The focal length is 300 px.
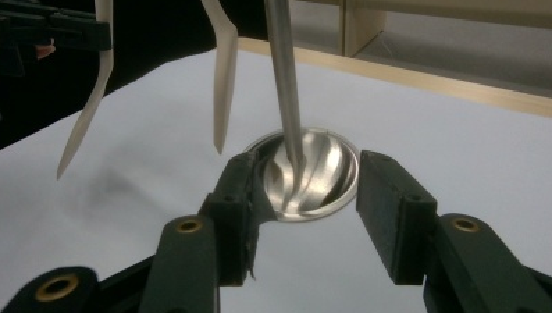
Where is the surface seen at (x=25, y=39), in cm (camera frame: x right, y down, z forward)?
(-18.9, -8.8, 23.0)

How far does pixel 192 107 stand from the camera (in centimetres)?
46.5

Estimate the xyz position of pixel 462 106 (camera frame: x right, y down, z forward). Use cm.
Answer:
(25.1, -6.8, 40.0)

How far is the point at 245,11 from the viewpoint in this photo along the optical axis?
1226 mm

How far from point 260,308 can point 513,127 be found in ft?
1.18

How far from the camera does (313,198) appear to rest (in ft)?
1.02

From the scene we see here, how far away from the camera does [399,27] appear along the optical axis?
2.17 meters

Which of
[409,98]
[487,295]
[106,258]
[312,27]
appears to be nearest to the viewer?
[487,295]

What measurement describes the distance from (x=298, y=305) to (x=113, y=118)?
1.265 feet

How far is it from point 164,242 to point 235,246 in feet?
0.06

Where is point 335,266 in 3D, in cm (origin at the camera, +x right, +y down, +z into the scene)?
(5.1, 9.4, 25.9)

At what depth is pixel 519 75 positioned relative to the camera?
157.0 cm

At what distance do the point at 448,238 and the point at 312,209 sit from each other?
23.9 centimetres

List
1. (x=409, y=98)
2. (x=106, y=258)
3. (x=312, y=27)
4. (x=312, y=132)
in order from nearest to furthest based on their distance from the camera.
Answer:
(x=106, y=258) → (x=312, y=132) → (x=409, y=98) → (x=312, y=27)

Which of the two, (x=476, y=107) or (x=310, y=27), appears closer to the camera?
(x=476, y=107)

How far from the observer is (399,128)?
1.253 ft

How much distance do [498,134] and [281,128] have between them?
0.27 metres

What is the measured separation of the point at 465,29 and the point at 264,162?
7.584ft

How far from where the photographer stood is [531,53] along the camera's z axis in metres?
1.71

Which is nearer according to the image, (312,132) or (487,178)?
(487,178)

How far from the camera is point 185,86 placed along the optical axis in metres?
0.51

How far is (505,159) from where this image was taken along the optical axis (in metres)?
0.32

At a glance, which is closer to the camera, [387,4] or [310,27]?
[387,4]
